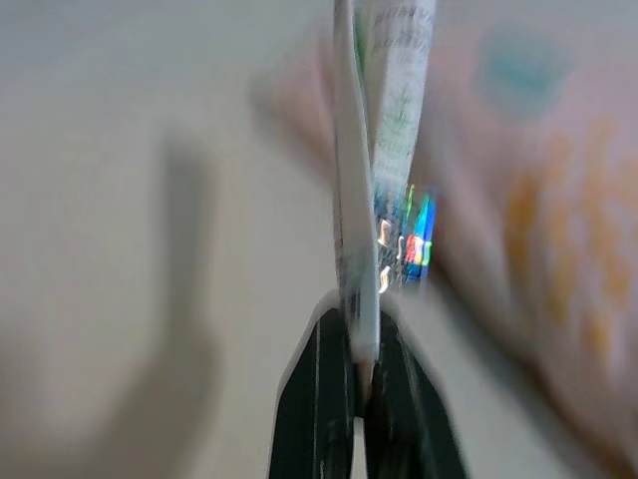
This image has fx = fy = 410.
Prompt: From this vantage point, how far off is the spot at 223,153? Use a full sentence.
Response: The spot at 223,153 lies at roughly 27.7cm from the camera.

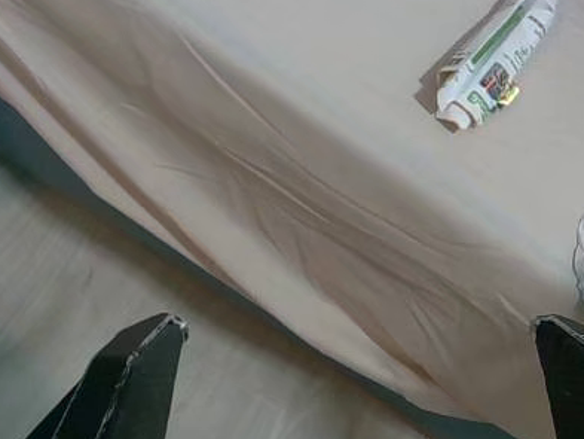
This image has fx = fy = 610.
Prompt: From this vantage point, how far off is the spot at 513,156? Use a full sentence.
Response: The spot at 513,156 lies at roughly 37.6cm from the camera.

